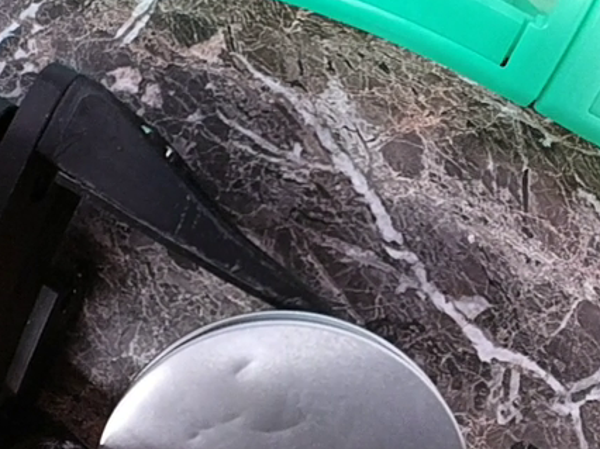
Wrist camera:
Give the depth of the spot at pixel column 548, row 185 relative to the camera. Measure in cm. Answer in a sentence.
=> The camera is separated from the spot at pixel column 548, row 185 by 17 cm.
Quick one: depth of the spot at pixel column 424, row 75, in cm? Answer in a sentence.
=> The spot at pixel column 424, row 75 lies at roughly 18 cm from the camera.
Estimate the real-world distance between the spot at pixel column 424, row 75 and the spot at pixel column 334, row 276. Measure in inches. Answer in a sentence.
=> As the crow flies, the spot at pixel column 424, row 75 to the spot at pixel column 334, row 276 is 3 in.
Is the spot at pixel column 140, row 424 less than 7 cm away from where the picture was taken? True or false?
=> False
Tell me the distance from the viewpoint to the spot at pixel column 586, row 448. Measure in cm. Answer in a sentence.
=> The spot at pixel column 586, row 448 has a depth from the camera of 15 cm.
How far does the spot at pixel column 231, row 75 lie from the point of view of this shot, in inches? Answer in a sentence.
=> The spot at pixel column 231, row 75 has a depth from the camera of 7 in.
